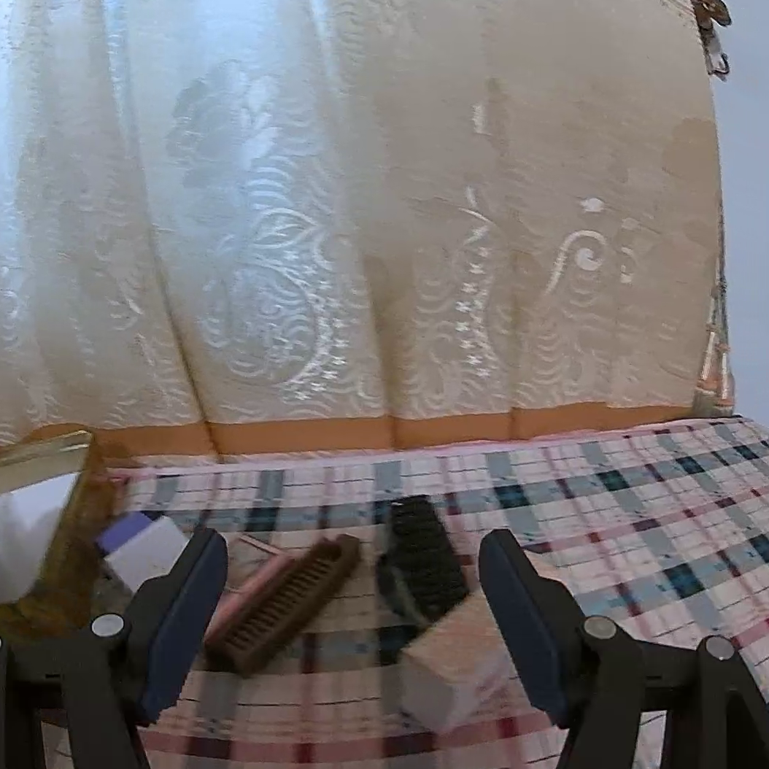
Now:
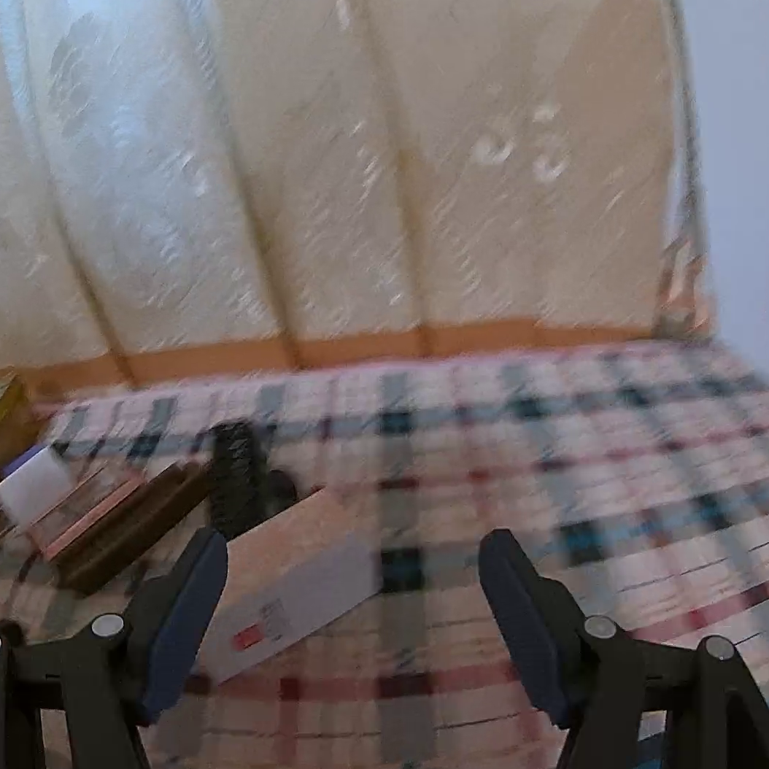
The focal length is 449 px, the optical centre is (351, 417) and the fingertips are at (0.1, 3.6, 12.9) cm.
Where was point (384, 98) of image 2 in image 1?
[508, 202]
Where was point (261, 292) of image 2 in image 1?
[376, 373]
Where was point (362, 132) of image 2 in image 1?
[485, 231]
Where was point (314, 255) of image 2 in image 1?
[431, 342]
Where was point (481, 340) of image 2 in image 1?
[558, 423]
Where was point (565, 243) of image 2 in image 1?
[634, 337]
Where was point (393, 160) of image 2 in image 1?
[509, 259]
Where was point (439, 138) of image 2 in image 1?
[549, 243]
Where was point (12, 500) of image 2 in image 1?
[126, 573]
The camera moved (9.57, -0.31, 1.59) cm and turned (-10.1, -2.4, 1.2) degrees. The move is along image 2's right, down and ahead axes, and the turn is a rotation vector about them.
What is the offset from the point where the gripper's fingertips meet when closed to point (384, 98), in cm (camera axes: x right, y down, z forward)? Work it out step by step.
Same point in image 1: (508, 202)
Lens distortion: too large to triangulate
Depth ≈ 22.0 cm
Right of the camera ≈ 2.0 cm
Down from the camera ≈ -19.2 cm
From the fingertips = (right, down, depth) - fingertips = (2.0, -19.2, 22.0) - (0.1, 3.6, 12.9) = (1.9, -22.8, 9.1) cm
Would the fingertips close on that exact spot? no
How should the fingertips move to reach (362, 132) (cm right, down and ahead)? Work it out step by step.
Same point in image 1: (485, 231)
Lens distortion: too large to triangulate
Depth ≈ 23.6 cm
Right of the camera ≈ 0.7 cm
Down from the camera ≈ -17.6 cm
From the fingertips = (right, down, depth) - fingertips = (0.7, -17.6, 23.6) - (0.1, 3.6, 12.9) = (0.6, -21.2, 10.7) cm
Would the fingertips close on that exact spot? no
